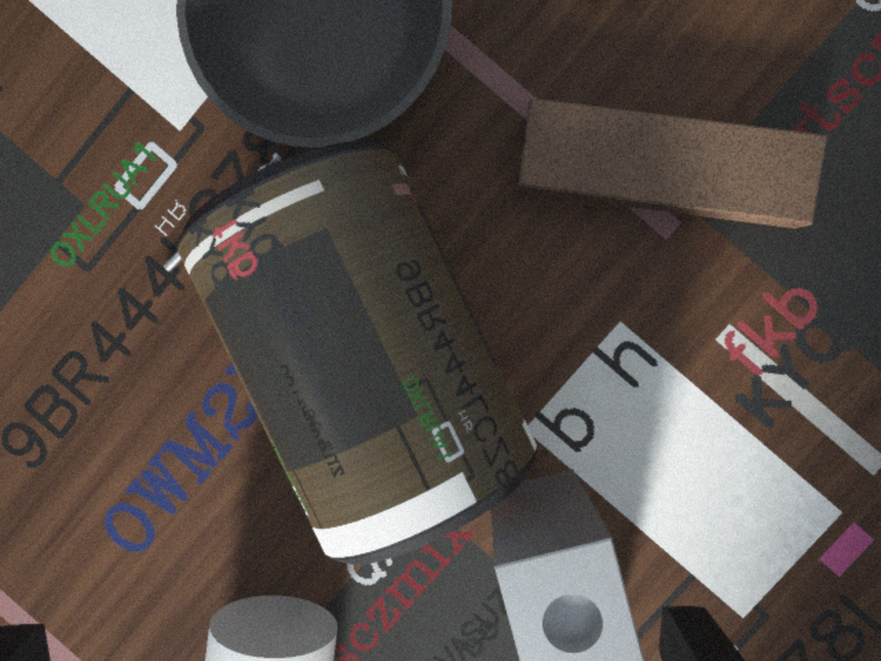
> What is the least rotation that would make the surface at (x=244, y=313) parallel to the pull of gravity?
approximately 60 deg
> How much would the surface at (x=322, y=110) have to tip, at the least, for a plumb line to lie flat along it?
approximately 54 deg
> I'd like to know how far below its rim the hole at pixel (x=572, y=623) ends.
approximately 0.2 inches
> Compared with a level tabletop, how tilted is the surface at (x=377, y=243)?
approximately 38 deg
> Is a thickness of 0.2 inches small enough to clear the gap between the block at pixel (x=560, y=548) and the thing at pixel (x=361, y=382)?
yes
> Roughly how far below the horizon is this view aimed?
approximately 86 deg
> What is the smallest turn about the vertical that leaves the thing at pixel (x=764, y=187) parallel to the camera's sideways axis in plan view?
approximately 8 deg
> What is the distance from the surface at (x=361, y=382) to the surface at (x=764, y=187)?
approximately 6.0 inches
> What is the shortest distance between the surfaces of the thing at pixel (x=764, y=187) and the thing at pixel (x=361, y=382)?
approximately 1.4 inches
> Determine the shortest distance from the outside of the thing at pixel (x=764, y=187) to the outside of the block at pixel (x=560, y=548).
approximately 3.8 inches
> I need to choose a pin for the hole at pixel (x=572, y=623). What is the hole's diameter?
approximately 0.6 inches
